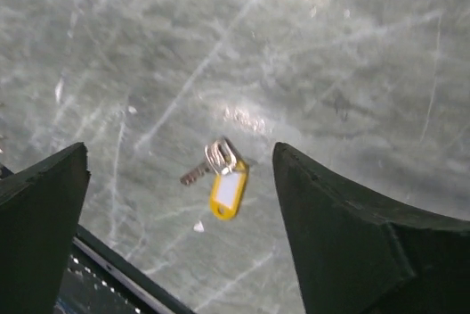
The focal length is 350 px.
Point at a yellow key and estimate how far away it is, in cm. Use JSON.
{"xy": [227, 190], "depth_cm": 25.1}
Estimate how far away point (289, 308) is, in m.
0.243
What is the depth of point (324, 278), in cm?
9.4
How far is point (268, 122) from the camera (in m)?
0.233
